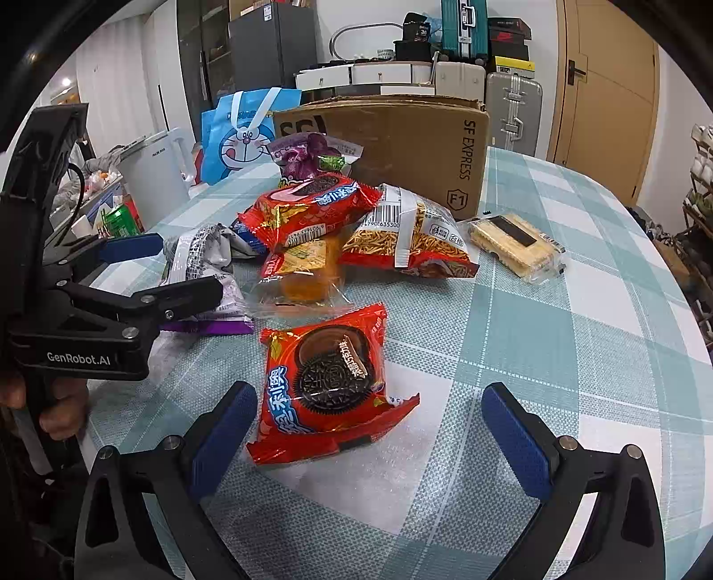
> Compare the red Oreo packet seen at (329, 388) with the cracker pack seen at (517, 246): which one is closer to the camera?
The red Oreo packet is closer to the camera.
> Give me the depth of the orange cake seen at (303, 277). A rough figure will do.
It's about 14 cm away.
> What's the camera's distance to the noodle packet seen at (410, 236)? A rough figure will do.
Its depth is about 15 cm.
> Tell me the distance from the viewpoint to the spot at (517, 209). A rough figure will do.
Its depth is about 25 cm.
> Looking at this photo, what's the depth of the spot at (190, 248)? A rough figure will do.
Depth: 13 cm.
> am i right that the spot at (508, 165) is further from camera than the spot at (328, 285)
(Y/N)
Y.
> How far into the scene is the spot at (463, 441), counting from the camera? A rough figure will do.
I'd estimate 10 cm.
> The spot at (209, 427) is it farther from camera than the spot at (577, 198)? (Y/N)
N.
